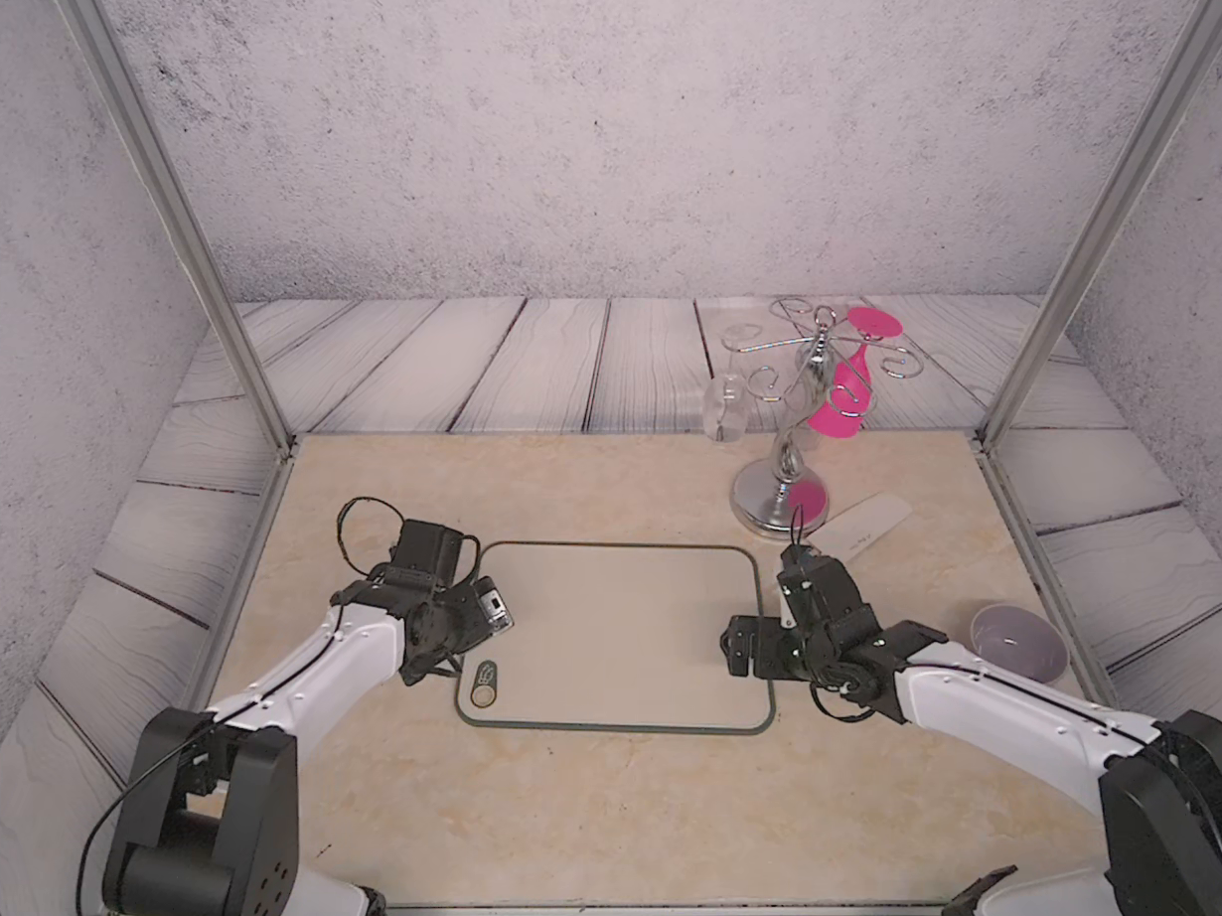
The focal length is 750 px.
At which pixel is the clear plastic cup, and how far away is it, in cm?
(724, 405), 108.7 cm
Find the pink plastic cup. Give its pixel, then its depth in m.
(852, 386), 1.026 m
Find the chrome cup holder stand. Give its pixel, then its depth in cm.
(781, 499), 113.1 cm
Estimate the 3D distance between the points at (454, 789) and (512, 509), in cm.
41.8
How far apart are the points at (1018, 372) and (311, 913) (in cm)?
116.2
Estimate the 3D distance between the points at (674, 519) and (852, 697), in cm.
50.8
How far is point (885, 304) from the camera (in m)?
1.089
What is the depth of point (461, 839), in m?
0.837
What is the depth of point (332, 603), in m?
0.653
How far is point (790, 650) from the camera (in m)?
0.779
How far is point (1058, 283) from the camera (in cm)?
105.0
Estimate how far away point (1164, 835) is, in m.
0.426
